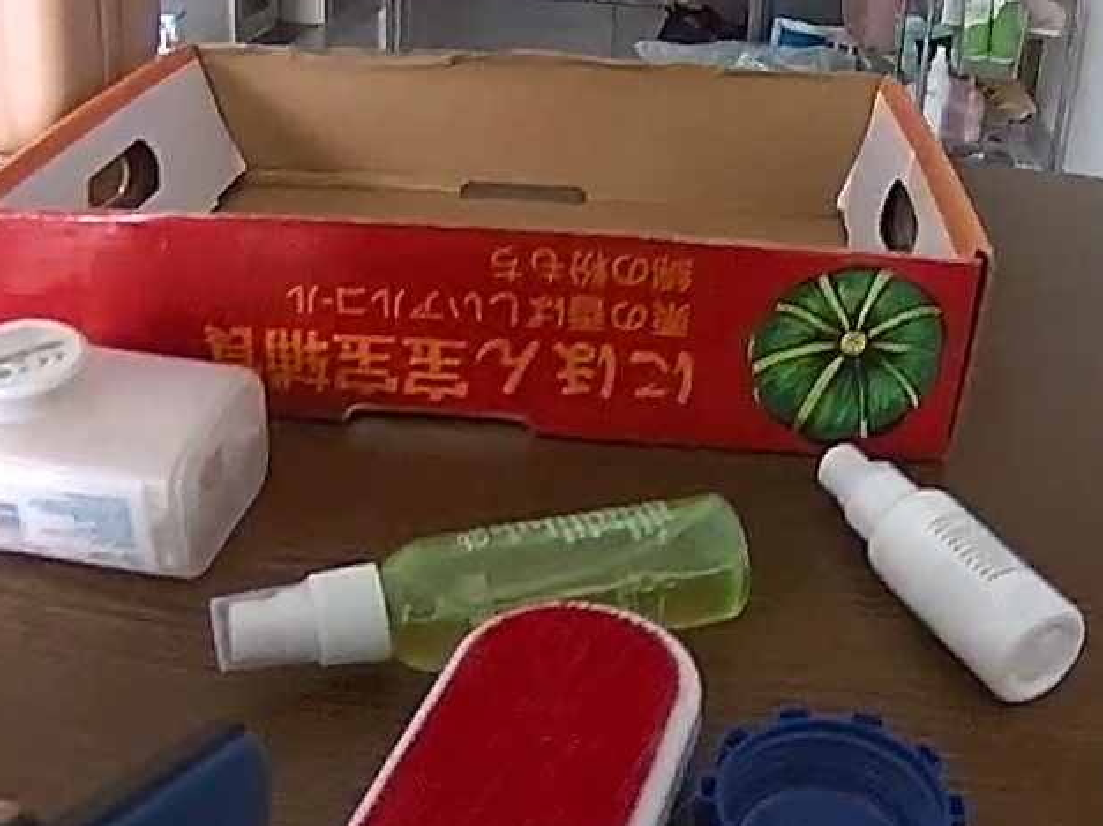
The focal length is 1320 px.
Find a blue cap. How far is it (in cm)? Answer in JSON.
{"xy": [828, 821], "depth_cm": 26.7}
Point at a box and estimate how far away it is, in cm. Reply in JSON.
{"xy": [563, 247], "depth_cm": 37.6}
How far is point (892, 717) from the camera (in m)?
0.310
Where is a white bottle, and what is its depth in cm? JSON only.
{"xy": [1005, 622], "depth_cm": 30.6}
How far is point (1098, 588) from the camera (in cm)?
36.3
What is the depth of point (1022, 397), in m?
0.465
